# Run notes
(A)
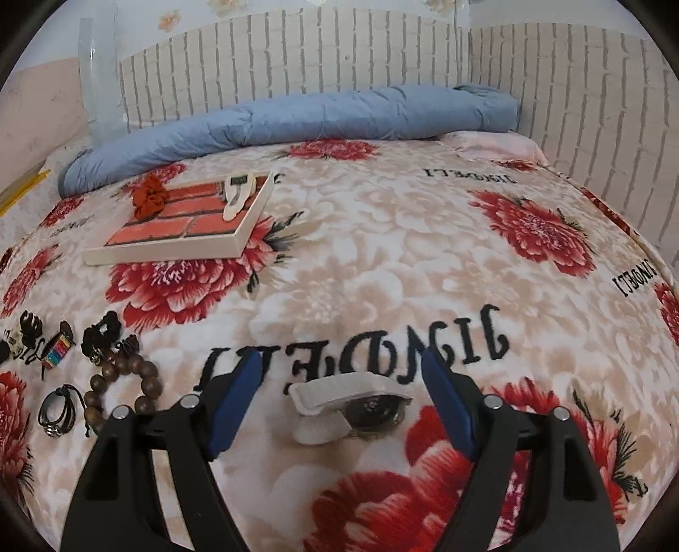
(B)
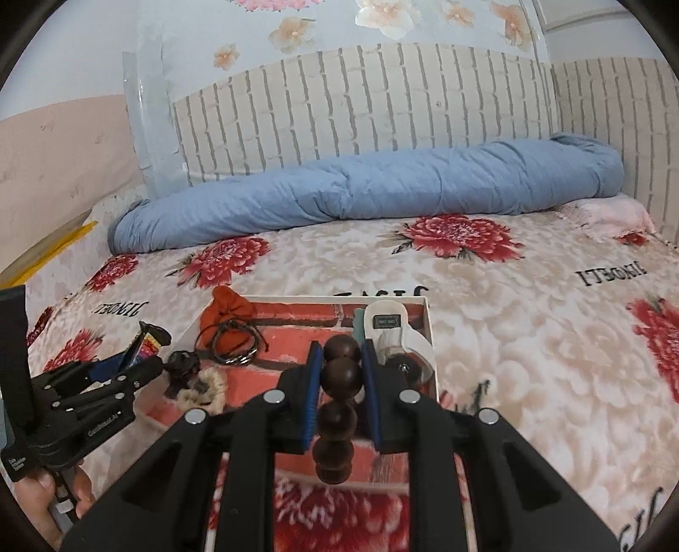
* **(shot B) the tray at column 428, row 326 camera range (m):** 0.295
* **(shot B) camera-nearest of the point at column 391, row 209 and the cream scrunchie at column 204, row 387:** cream scrunchie at column 204, row 387
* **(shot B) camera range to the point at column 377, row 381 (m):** 0.087
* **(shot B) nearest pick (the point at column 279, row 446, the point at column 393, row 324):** point at column 279, row 446
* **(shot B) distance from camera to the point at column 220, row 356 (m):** 0.292
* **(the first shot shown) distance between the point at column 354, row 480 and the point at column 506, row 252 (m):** 0.335
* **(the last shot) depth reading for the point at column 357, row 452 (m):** 0.199
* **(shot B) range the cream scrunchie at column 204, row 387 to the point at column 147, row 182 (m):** 1.289
